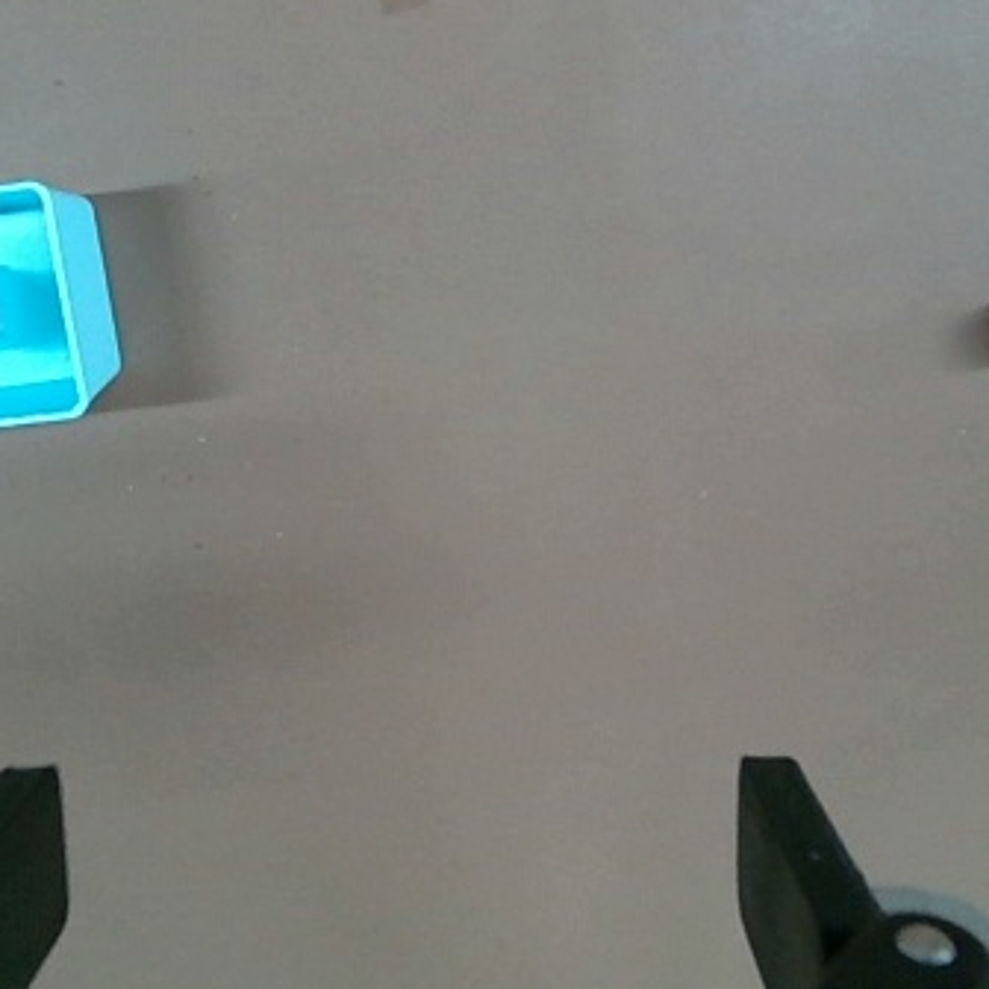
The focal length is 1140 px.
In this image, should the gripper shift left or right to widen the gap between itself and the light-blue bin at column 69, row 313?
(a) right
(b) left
(a)
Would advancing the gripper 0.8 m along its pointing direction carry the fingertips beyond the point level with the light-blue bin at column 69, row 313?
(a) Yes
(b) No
(a)
